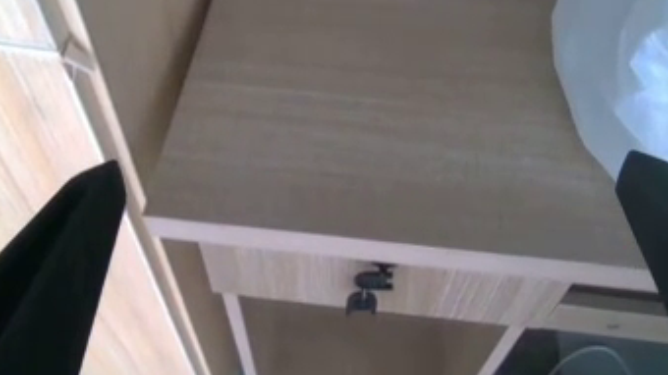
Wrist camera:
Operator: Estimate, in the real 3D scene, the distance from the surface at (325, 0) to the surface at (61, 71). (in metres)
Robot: 0.256 metres
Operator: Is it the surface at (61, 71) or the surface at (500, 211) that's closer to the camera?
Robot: the surface at (61, 71)
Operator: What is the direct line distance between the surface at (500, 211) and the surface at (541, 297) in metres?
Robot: 0.105 metres
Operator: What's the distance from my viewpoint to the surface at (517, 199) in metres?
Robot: 0.450 metres
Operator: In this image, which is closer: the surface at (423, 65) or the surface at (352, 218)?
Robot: the surface at (352, 218)
